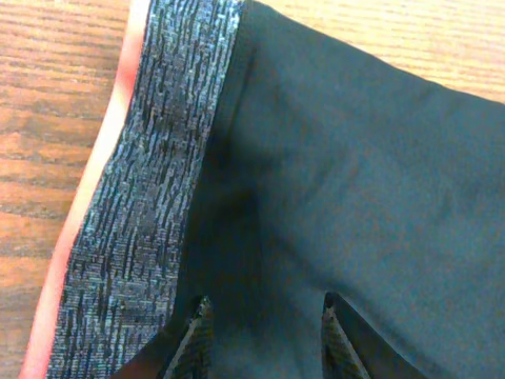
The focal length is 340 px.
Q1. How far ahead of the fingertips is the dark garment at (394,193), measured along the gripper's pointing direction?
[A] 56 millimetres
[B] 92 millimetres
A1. [B]

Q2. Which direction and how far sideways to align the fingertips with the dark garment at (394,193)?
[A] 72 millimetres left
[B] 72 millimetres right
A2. [B]

